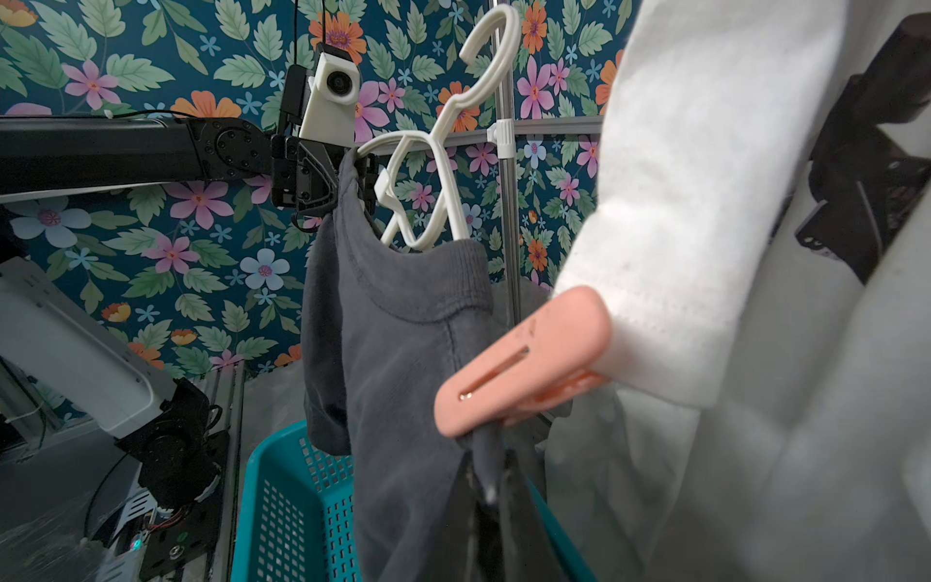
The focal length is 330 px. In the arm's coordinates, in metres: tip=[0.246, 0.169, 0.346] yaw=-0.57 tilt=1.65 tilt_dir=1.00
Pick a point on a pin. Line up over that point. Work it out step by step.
Pin: at (524, 360)
Spot straight below the gripper: (482, 470)
Offset right in the image ≈ 0.012 m
Offset up in the image ≈ -0.008 m (measured in the arm's xy plane; from this camera angle, the point appears above the landing spot)
Image right, in the arm's axes = (cos(yaw), sin(yaw)) = (cos(-0.57), sin(-0.57)) = (0.842, -0.540)
Image up, in the arm's axes = (-sin(yaw), cos(yaw)) = (0.540, 0.842)
Move = offset right × image right + offset up × image up = 0.012 × (0.842, -0.540) + (-0.008) × (0.540, 0.842) = (0.006, -0.013) m
New position = tip + move = (0.246, 0.169) + (0.006, -0.013) = (0.252, 0.156) m
Distance to move = √(0.006² + (-0.013)²) = 0.014 m
Lined up already (within 0.02 m)? 0.014 < 0.02, so yes
